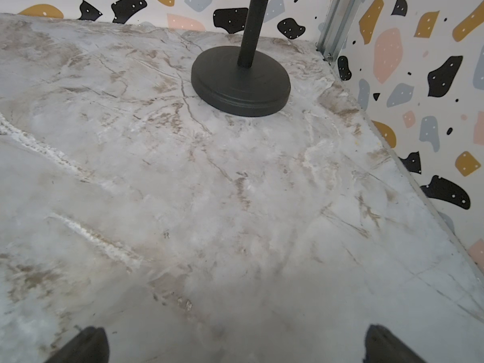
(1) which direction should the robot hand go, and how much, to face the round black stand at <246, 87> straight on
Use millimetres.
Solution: 7 right / 47 up
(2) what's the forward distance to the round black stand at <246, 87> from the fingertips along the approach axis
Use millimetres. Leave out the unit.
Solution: 231
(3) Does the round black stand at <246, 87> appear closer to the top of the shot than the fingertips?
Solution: yes
